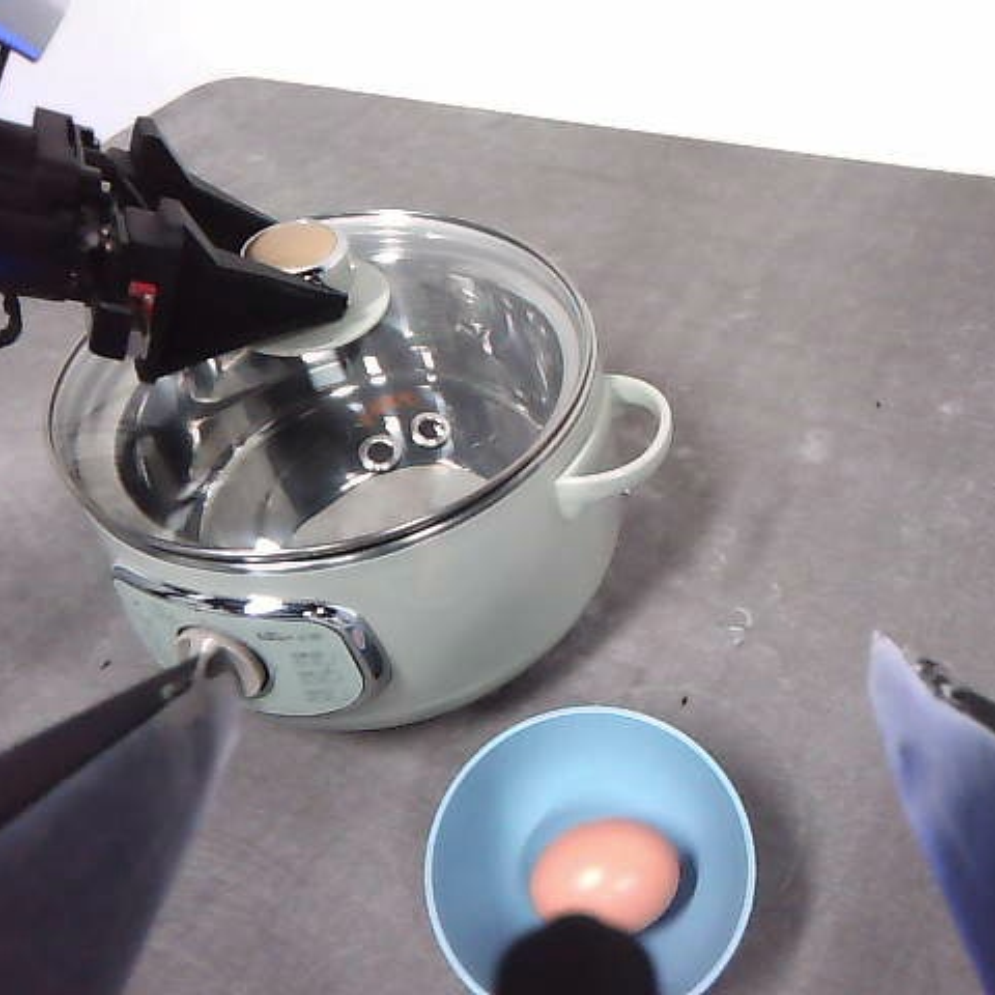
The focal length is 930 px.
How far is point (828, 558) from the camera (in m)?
0.495
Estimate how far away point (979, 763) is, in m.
0.107
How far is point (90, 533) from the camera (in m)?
0.560
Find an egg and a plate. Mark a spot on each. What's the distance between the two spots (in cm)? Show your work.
Egg: at (604, 869), depth ≈ 35.6 cm
Plate: at (473, 832), depth ≈ 37.0 cm
Difference across the image ≈ 5.2 cm
Depth difference = 37.0 - 35.6 = 1.4 cm
Distance = sqrt(difference across the image^2 + depth difference^2) = sqrt(5.2^2 + 1.4^2) = 5.4 cm
